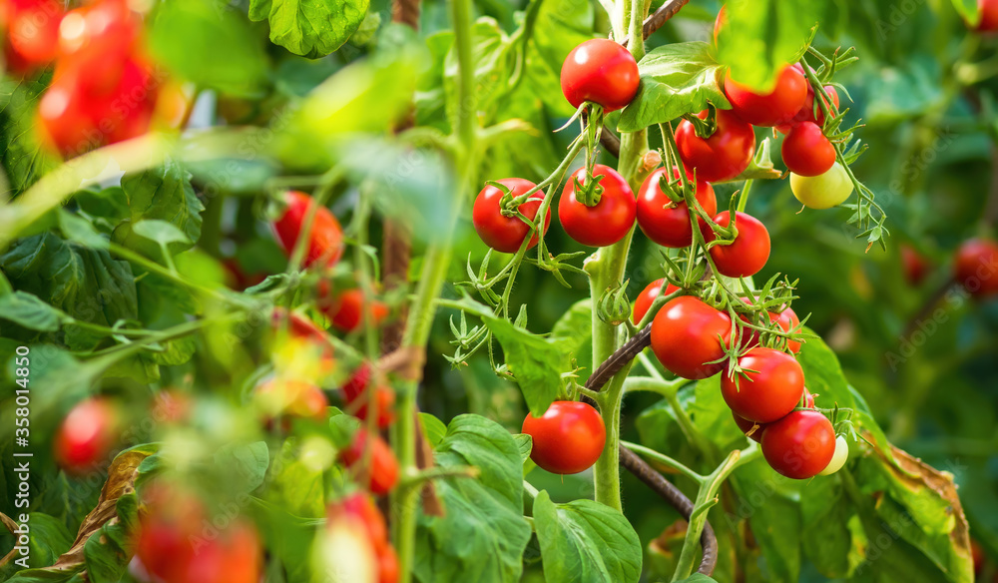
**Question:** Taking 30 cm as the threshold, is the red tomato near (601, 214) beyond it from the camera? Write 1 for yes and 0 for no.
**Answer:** 1

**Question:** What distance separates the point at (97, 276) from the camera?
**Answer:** 65.4 cm

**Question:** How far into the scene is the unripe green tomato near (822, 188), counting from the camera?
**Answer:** 58.4 cm

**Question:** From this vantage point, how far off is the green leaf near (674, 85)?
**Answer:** 53.6 cm

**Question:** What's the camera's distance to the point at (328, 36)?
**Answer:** 60.8 cm

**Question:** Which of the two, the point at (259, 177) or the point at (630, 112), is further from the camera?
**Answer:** the point at (630, 112)

